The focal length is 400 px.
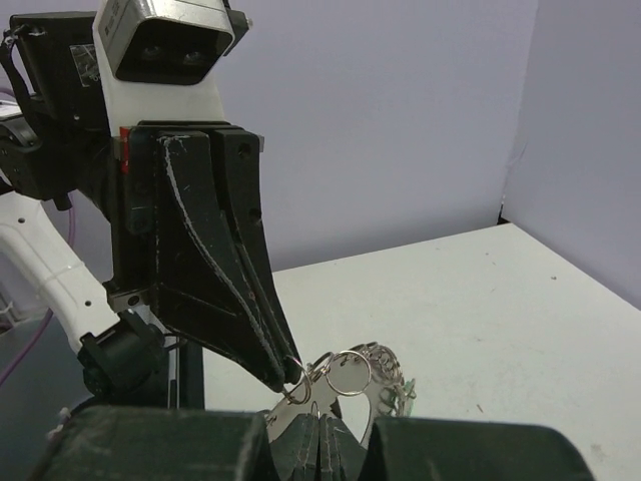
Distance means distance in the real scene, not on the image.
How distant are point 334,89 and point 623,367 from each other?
0.59m

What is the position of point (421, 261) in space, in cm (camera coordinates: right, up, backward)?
(20.2, -4.3, -77.6)

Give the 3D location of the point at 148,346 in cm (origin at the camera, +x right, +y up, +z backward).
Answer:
(-19.8, -12.5, -45.7)

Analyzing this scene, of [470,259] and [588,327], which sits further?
[470,259]

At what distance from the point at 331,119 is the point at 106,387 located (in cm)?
52.1

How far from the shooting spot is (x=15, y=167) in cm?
26.3

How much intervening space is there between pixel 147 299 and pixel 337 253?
0.65m

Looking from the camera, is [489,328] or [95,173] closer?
[95,173]

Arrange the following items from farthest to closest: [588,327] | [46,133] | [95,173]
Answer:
1. [588,327]
2. [46,133]
3. [95,173]

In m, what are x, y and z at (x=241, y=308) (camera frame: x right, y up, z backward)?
(-0.033, -0.029, -0.168)

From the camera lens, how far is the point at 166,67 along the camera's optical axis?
0.16 meters

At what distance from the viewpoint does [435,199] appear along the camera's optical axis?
2.733 feet

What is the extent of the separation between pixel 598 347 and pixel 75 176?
66.5cm

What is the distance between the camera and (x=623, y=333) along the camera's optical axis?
57.5 cm

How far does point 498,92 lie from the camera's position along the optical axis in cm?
74.9

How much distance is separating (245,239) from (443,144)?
2.240 feet

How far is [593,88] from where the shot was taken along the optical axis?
2.107 ft

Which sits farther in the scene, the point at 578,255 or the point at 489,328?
the point at 578,255

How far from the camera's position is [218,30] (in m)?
0.15

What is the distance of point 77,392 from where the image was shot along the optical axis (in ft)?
1.84

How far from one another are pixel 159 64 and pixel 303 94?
527mm

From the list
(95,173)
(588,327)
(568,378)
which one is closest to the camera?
(95,173)

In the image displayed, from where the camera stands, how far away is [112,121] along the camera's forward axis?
165 mm
